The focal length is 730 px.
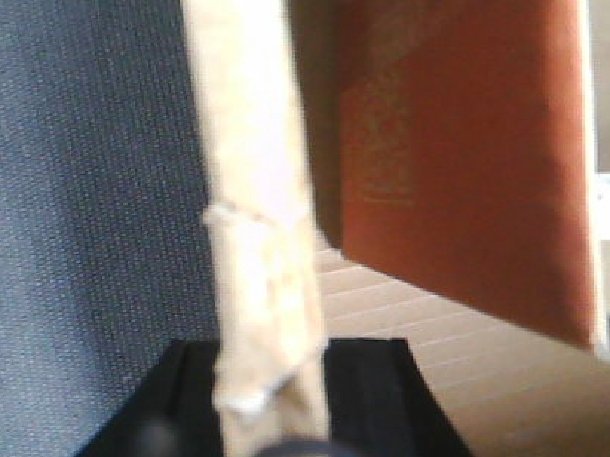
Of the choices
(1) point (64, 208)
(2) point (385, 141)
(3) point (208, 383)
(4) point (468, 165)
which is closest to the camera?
(3) point (208, 383)

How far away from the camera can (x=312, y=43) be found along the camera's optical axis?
23.1cm

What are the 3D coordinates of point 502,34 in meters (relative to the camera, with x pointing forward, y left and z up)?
(0.118, -0.032, 0.031)

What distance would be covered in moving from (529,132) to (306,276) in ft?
0.177

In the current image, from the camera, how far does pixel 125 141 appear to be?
255 millimetres

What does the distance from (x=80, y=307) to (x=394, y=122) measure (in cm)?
14.0

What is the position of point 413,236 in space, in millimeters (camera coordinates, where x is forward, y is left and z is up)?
(172, -25, -2)

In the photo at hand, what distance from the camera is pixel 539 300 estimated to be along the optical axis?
116 mm

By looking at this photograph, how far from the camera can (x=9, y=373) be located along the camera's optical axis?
259 mm

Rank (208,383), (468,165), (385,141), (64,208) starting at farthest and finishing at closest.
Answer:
(64,208), (385,141), (468,165), (208,383)

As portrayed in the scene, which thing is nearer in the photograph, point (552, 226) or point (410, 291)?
point (552, 226)

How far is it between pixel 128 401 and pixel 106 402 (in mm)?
183

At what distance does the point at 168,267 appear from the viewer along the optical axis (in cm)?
26.2

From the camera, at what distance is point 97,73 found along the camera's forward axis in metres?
0.252

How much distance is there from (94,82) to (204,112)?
19.4 centimetres

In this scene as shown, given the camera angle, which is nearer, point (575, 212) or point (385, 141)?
point (575, 212)

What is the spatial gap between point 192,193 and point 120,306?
0.047 metres

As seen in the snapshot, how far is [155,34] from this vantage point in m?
0.254

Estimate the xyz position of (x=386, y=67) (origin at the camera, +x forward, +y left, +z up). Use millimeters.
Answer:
(181, -20, 40)

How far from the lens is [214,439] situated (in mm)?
86

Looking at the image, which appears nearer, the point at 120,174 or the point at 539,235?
the point at 539,235

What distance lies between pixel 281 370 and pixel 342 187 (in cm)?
17.1

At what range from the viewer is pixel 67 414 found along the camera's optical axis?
0.264 meters
